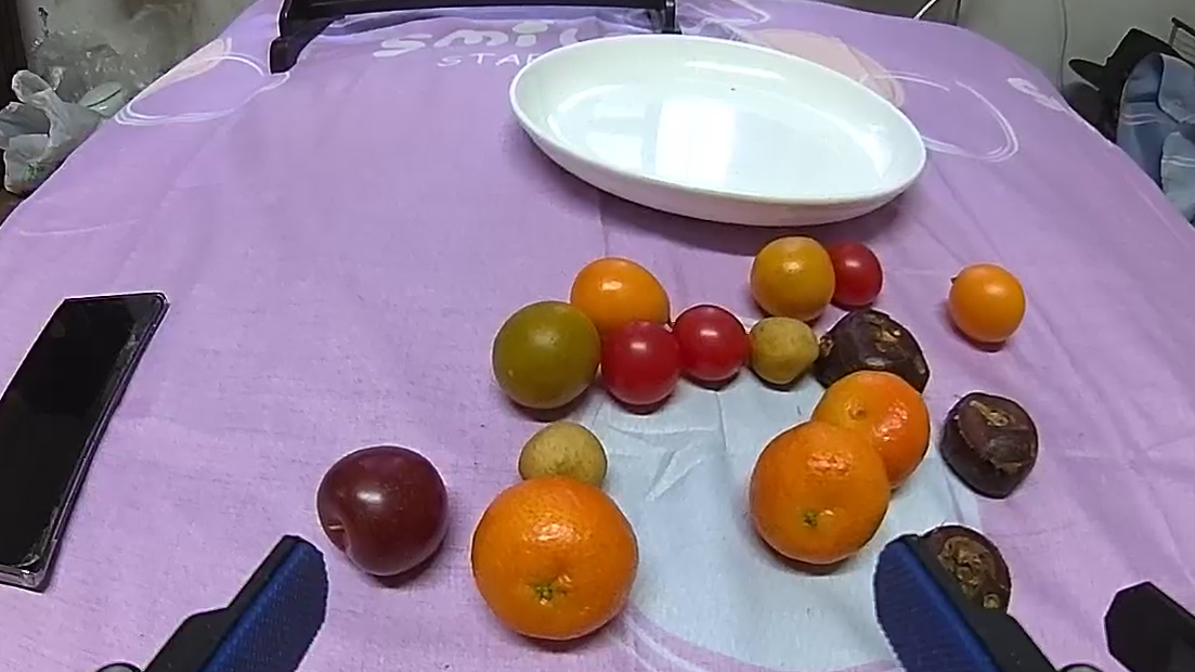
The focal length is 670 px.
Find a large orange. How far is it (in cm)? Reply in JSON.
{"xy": [550, 552], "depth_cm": 16.2}
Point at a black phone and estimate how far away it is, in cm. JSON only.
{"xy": [80, 351], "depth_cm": 24.3}
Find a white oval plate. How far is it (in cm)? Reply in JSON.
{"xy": [695, 126], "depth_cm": 41.1}
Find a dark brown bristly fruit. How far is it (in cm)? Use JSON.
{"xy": [989, 444], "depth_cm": 21.5}
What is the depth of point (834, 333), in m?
0.256
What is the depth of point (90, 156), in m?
0.368
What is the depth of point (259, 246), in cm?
30.7
